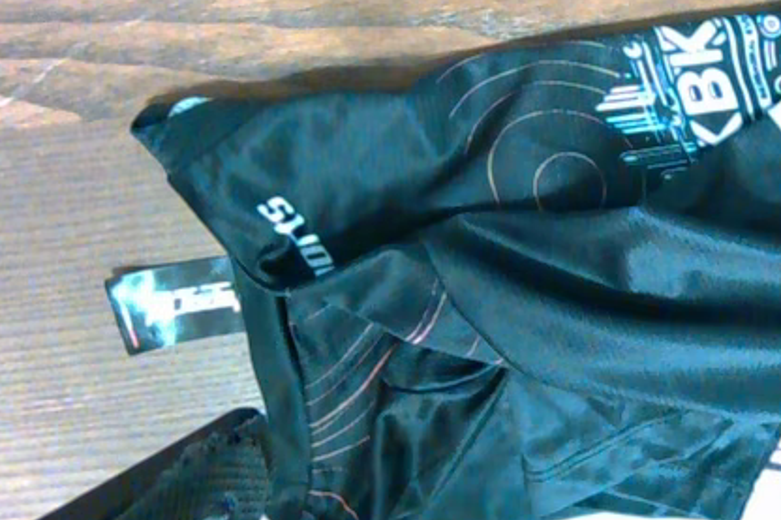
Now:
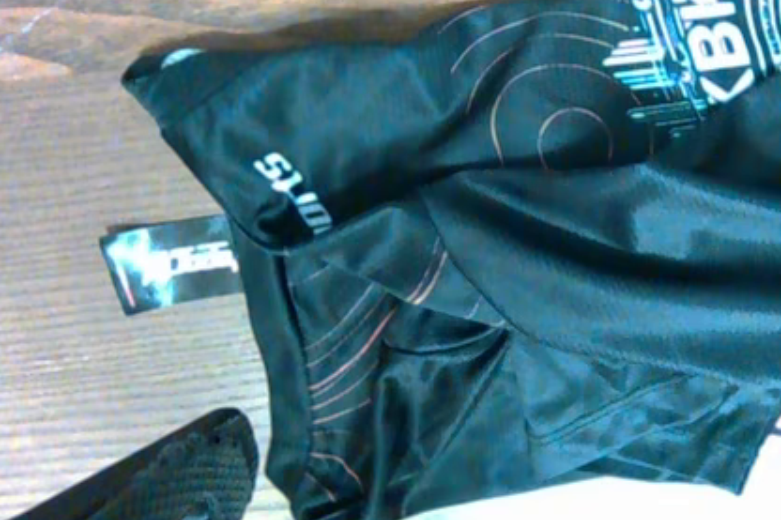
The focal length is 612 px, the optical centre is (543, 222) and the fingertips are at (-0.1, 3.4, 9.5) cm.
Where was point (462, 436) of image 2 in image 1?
[460, 473]
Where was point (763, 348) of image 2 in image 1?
[757, 383]
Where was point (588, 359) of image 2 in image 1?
[584, 396]
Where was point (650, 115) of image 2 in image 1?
[642, 158]
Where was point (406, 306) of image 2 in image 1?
[404, 345]
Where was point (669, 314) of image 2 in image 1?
[663, 351]
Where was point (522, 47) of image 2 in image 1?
[518, 94]
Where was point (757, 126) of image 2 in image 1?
[746, 168]
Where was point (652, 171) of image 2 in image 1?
[644, 214]
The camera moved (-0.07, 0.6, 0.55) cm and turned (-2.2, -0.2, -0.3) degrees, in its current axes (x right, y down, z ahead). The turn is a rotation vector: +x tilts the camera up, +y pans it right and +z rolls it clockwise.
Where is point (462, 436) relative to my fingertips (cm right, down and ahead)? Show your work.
In image 1: (460, 473)
Lens distortion: small
Without the rotation = (460, 473) rotated by (2.2, 0.2, 0.3) degrees = (462, 445)
Disparity in y = 445 - 436 = 9 px, too small to triangulate
Depth by eye ≈ 23.8 cm
Right of the camera = (x - centre x) × depth / focal length = (462 - 543) × 23.8 / 612 = -3.1 cm
Down from the camera = (y - centre y) × depth / focal length = (436 - 222) × 23.8 / 612 = 8.3 cm
From the fingertips = (right, down, depth) - fingertips = (-3.1, 8.3, 23.8) - (-0.1, 3.4, 9.5) = (-3.0, 4.9, 14.3) cm
Between the fingers? no
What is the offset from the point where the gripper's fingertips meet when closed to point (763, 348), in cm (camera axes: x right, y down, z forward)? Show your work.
In image 1: (757, 383)
Lens distortion: small, but the parallax is too slight for a reliable depth
Depth by eye ≈ 21.6 cm
Right of the camera = (x - centre x) × depth / focal length = (763 - 543) × 21.6 / 612 = 7.8 cm
Down from the camera = (y - centre y) × depth / focal length = (348 - 222) × 21.6 / 612 = 4.4 cm
From the fingertips = (right, down, depth) - fingertips = (7.8, 4.4, 21.6) - (-0.1, 3.4, 9.5) = (7.9, 1.0, 12.1) cm
Between the fingers? no
